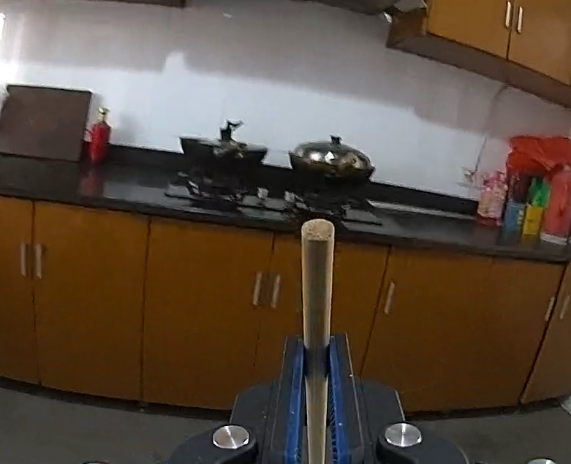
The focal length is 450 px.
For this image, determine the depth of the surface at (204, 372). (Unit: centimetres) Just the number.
144.6
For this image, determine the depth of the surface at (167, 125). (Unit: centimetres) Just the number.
177.4
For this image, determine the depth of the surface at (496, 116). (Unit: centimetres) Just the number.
196.8
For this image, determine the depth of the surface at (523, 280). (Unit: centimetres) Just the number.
154.6
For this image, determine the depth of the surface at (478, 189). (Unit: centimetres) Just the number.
203.7
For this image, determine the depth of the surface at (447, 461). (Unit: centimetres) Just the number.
6.7
